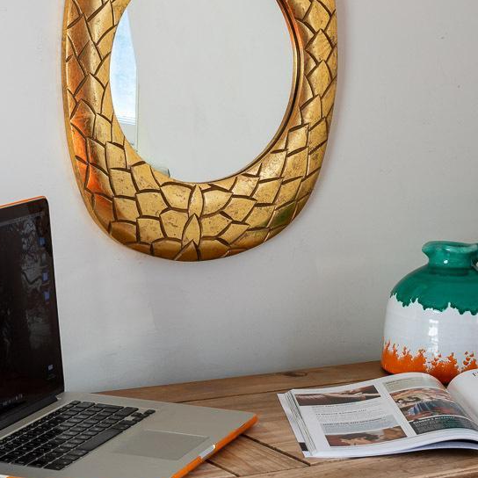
depth of the green and white ceramic jug near (453,312) = 2.38m.
